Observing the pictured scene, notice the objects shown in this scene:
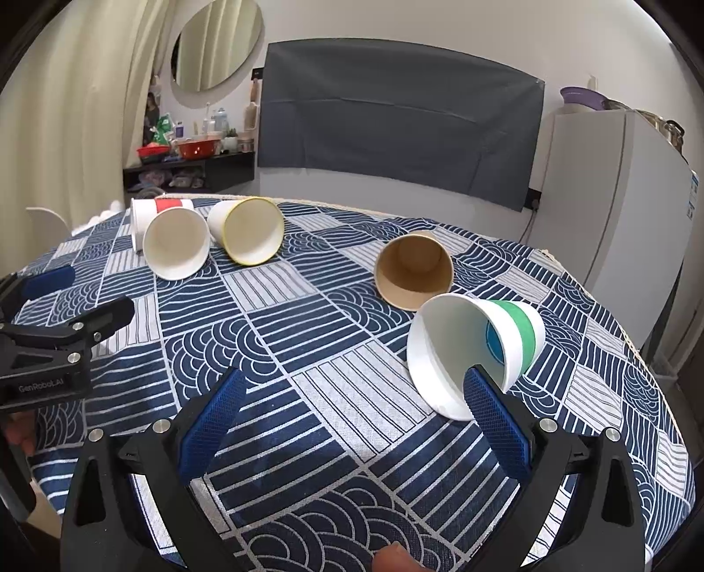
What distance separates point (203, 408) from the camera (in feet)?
0.24

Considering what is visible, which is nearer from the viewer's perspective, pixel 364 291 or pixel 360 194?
pixel 364 291

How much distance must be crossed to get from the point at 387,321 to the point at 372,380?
6.7cm

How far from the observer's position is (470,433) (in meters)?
0.14

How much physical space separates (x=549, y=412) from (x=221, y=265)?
338 millimetres

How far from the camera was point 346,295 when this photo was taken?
0.25 meters

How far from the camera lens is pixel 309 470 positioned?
11.2cm

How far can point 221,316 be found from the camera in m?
0.20

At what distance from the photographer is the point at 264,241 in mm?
288

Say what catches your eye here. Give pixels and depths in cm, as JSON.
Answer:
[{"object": "green-banded cup", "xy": [466, 352], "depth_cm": 17.5}, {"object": "brown cup", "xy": [413, 271], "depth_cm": 26.9}]

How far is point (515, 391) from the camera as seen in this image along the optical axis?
165 mm

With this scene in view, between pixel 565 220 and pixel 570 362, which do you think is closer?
pixel 570 362

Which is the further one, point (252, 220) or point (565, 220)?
point (565, 220)

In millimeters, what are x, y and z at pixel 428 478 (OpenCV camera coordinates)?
(40, 97, 112)

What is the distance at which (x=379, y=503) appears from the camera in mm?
100

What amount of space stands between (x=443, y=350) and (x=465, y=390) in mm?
66

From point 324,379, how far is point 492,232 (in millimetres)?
1071

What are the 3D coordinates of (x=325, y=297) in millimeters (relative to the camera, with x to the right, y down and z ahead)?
(-23, 4, 244)
